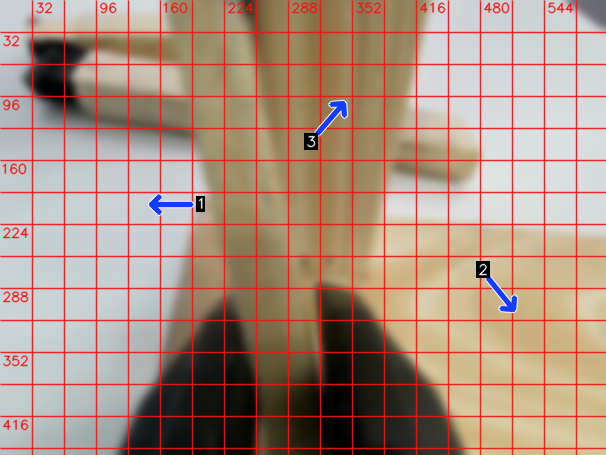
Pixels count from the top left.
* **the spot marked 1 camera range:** 17 cm
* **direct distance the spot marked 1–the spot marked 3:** 11 cm
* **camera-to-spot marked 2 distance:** 13 cm
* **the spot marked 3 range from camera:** 9 cm
